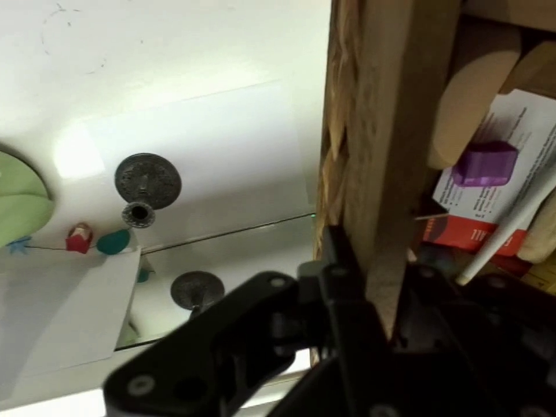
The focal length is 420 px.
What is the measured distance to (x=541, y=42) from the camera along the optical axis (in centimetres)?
17.7

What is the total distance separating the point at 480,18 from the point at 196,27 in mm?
420

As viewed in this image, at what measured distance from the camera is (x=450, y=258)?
0.246 metres

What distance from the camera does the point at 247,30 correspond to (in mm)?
526

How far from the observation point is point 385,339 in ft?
0.298

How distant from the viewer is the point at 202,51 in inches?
21.01

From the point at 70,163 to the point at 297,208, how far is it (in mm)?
338

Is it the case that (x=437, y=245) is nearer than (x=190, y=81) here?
Yes

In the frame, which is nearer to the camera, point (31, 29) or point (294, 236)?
point (31, 29)

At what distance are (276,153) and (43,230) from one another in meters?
0.374

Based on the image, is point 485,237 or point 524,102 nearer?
point 524,102

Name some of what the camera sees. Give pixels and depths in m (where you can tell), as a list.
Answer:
- white stick [552,180]: 0.225 m
- white-and-red card [529,132]

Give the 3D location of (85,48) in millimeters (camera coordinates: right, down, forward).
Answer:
(-234, -194, 516)

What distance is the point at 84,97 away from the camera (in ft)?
1.797

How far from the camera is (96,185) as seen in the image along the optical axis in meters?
0.617

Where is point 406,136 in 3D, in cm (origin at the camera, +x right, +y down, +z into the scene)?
(3.0, -1.7, 10.0)

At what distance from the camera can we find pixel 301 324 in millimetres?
122

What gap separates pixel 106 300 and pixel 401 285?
558mm
